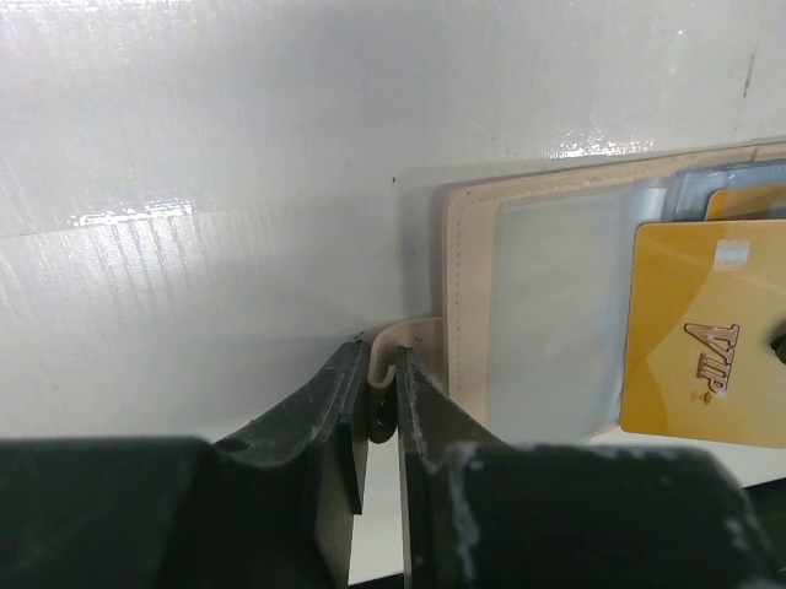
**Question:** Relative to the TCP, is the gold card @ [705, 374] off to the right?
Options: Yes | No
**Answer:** Yes

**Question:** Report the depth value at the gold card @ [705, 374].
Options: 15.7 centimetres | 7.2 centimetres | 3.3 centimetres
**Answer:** 15.7 centimetres

